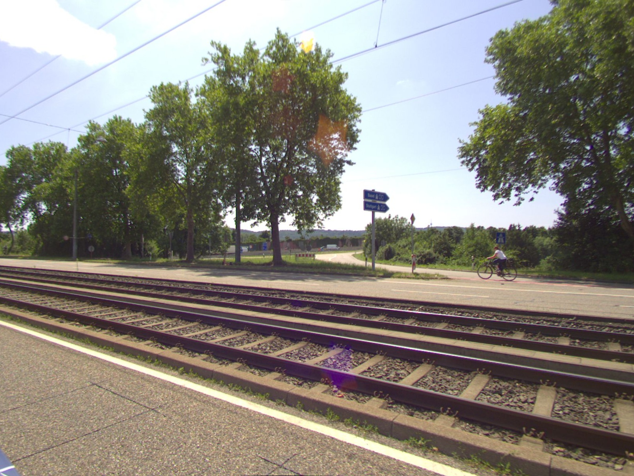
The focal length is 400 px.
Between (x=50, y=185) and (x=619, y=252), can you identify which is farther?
(x=50, y=185)

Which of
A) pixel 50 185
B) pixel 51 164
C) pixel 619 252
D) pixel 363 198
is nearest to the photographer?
pixel 363 198

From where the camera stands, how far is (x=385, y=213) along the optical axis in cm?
2355

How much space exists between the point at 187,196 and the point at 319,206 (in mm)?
15410

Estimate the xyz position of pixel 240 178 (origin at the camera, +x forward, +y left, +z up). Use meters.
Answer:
(28.54, 5.59, 4.22)

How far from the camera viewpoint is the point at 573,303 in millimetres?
11575

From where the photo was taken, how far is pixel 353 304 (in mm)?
10337

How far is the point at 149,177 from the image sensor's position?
113ft

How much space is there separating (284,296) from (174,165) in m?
32.4

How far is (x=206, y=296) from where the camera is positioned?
12.3 metres

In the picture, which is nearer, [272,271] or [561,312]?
[561,312]

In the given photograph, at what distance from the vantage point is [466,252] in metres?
44.5

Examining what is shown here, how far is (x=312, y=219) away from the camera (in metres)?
32.9

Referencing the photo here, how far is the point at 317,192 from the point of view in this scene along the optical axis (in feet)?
111

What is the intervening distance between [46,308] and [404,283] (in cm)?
1468

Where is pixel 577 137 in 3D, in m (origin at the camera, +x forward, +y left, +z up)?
(23.36, -14.59, 5.50)

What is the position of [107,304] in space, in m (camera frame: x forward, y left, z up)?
(11.02, 6.06, -1.87)

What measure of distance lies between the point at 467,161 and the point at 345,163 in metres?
8.95

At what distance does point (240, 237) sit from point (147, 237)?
2389cm

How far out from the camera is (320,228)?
34.8 m

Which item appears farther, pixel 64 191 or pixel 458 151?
pixel 64 191

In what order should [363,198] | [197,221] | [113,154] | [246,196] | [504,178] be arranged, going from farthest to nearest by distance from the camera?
1. [113,154]
2. [197,221]
3. [246,196]
4. [504,178]
5. [363,198]

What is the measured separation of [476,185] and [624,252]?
9170 mm
